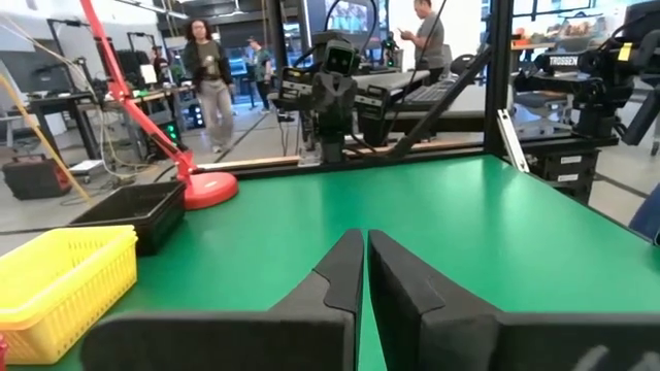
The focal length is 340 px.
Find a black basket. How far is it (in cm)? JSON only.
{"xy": [138, 199], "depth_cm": 57.3}
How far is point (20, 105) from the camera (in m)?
0.989
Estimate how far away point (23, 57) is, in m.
3.381
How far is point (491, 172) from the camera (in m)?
0.649
